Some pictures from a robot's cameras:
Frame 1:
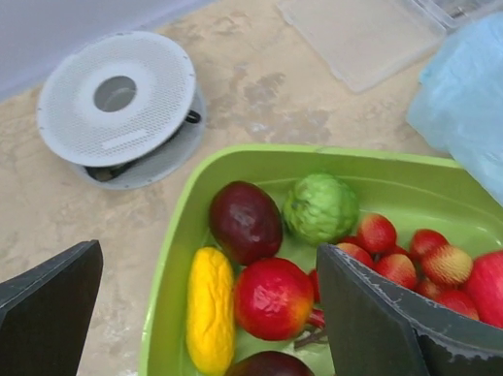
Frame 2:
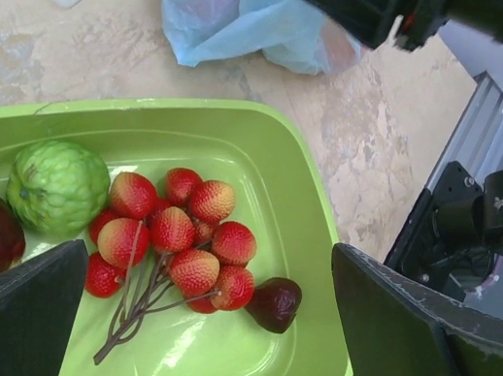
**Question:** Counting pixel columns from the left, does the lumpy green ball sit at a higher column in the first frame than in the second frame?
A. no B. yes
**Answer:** B

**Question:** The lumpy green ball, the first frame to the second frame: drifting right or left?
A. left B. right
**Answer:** A

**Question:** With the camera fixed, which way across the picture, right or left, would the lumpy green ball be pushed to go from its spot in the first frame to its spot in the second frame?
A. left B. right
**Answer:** A

